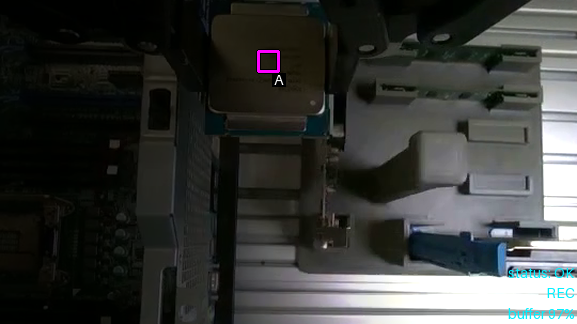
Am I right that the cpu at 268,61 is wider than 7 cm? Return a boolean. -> false
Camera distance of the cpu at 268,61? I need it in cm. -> 13.6
